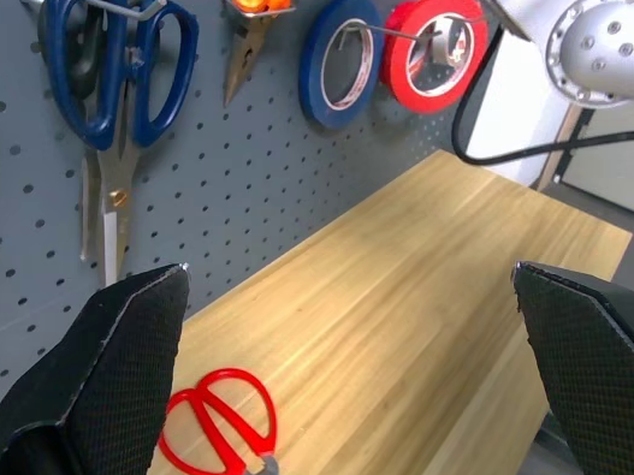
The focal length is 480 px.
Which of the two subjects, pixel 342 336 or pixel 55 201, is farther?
pixel 342 336

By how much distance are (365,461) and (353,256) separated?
217 mm

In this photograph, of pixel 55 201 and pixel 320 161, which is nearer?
pixel 55 201

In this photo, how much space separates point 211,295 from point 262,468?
157 mm

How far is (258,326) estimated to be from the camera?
41.7 cm

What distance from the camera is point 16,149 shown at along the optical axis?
0.785 ft

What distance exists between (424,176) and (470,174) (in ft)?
0.245

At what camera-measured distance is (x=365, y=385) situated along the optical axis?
387 mm

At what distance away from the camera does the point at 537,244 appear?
56.1cm

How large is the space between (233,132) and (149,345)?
299 millimetres

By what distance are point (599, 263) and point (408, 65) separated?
12.62 inches

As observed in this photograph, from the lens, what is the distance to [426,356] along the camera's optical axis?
416 mm

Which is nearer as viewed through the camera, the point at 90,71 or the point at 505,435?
the point at 90,71

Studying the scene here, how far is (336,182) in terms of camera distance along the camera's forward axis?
52.3cm

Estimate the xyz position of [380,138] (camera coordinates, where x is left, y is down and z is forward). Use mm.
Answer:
(-75, -117, 560)

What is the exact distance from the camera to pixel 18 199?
252 millimetres

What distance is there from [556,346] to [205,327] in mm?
356

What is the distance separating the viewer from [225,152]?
36.4 cm

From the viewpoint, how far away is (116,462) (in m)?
0.066

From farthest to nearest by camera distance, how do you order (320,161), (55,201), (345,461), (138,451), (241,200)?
(320,161) → (241,200) → (345,461) → (55,201) → (138,451)

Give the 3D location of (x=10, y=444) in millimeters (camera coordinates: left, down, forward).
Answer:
(36, 24, 54)

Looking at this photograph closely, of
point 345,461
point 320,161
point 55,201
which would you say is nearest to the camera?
point 55,201

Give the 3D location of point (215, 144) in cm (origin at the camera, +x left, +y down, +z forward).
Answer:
(7.5, -6.9, 34.9)
